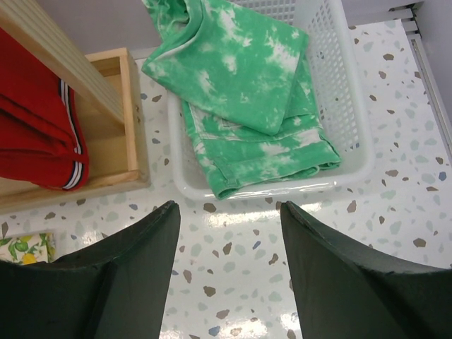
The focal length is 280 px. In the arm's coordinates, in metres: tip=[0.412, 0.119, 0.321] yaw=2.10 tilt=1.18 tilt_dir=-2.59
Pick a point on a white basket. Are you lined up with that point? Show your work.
White basket: pixel (336, 79)
Where the gripper would land if it went straight down: (244, 241)
Offset right in the image ≈ 0.146 m
Offset up in the image ≈ 0.231 m
Image right, in the arm's axes = (cos(yaw), sin(yaw)) = (cos(2.10), sin(2.10)) = (-0.505, 0.863)
Image up, in the arm's axes = (-sin(yaw), cos(yaw)) = (-0.863, -0.505)
Move = offset right × image right + offset up × image up = 0.146 × (-0.505, 0.863) + 0.231 × (-0.863, -0.505) = (-0.273, 0.009) m
Target = tip + move = (0.412, 0.119) + (-0.273, 0.009) = (0.139, 0.128) m
Distance to move = √((-0.273)² + 0.009²) = 0.273 m
Lined up (within 0.02 m)? 0.273 ≥ 0.02, so no
